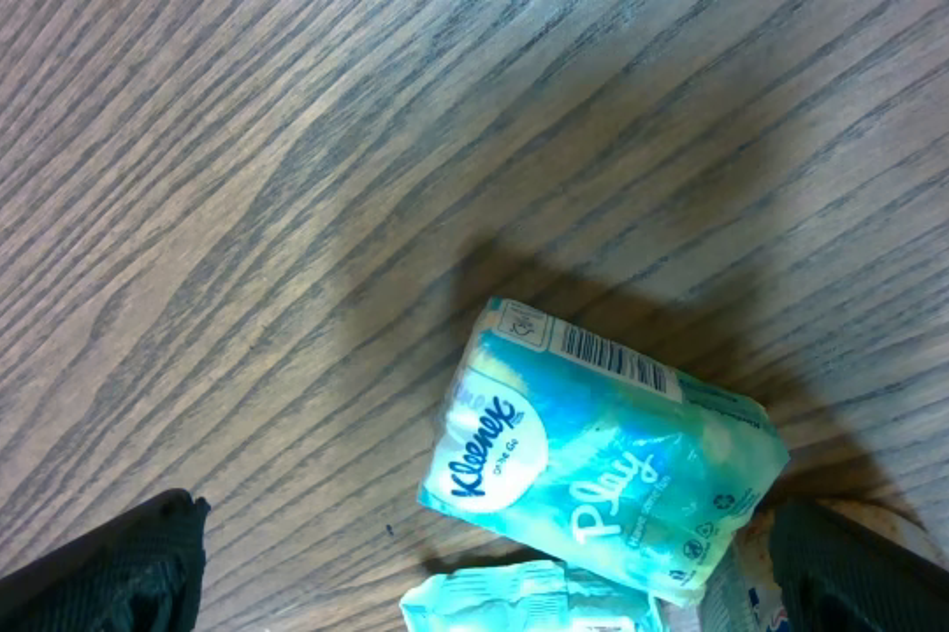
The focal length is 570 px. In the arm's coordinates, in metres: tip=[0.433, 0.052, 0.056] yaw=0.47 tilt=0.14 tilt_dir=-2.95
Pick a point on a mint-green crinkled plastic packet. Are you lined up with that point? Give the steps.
Mint-green crinkled plastic packet: at (605, 459)
Where the gripper would land: (518, 431)
Offset right in the picture ≈ 0.019 m
Offset up in the picture ≈ -0.005 m
Picture right, in the arm's axes = (cos(yaw), sin(yaw)) = (cos(0.47), sin(0.47)) = (0.892, 0.453)
Picture up, in the arm's axes = (-sin(yaw), cos(yaw)) = (-0.453, 0.892)
Move = offset right × picture right + offset up × picture up = 0.019 × (0.892, 0.453) + (-0.005) × (-0.453, 0.892) = (0.019, 0.004) m
New position = tip + move = (0.433, 0.052) + (0.019, 0.004) = (0.452, 0.056) m
Distance to move = √(0.019² + 0.004²) = 0.019 m
Lined up (within 0.02 m)? 0.019 < 0.02, so yes
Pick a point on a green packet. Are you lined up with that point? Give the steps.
Green packet: at (543, 596)
Where the gripper would land: (518, 431)
Offset right in the picture ≈ 0.007 m
Offset up in the picture ≈ -0.084 m
Picture right, in the arm's axes = (cos(yaw), sin(yaw)) = (cos(0.47), sin(0.47)) = (0.892, 0.453)
Picture up, in the arm's axes = (-sin(yaw), cos(yaw)) = (-0.453, 0.892)
Move = offset right × picture right + offset up × picture up = 0.007 × (0.892, 0.453) + (-0.084) × (-0.453, 0.892) = (0.044, -0.072) m
New position = tip + move = (0.433, 0.052) + (0.044, -0.072) = (0.477, -0.020) m
Distance to move = √(0.044² + (-0.072)²) = 0.084 m
Lined up (within 0.02 m)? 0.084 ≥ 0.02, so no
